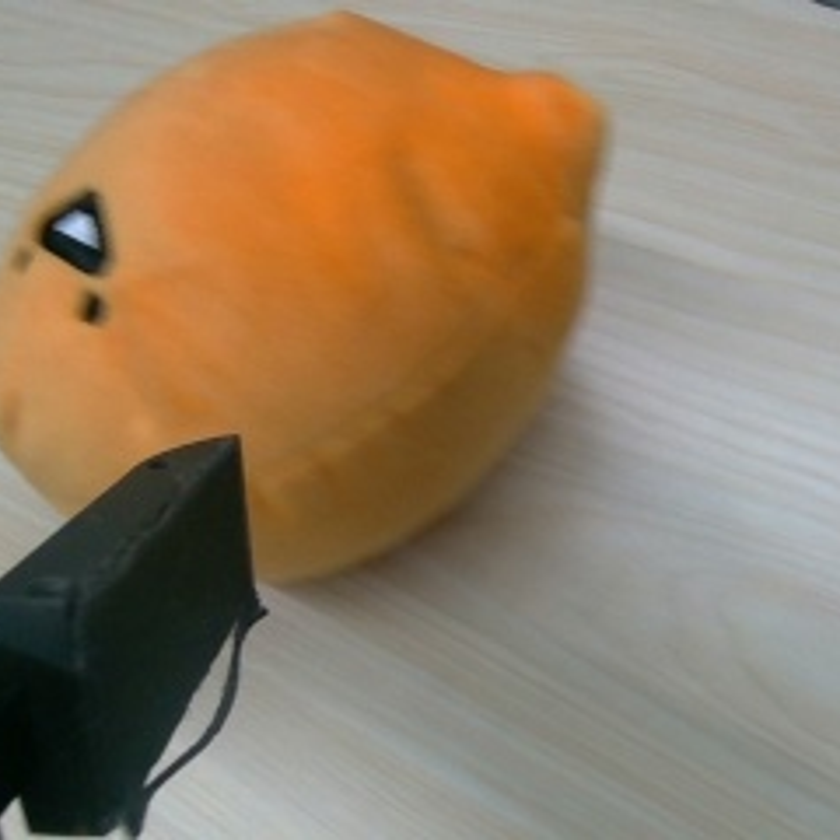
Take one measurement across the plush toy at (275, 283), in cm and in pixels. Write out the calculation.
Real span ≈ 11.0 cm
Opposite edges: (29, 203), (551, 374)
Span in pixels = √((551 - 29)² + (374 - 203)²) = 549 px
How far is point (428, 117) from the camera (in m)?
0.142
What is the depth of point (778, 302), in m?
0.230
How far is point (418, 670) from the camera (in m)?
0.193
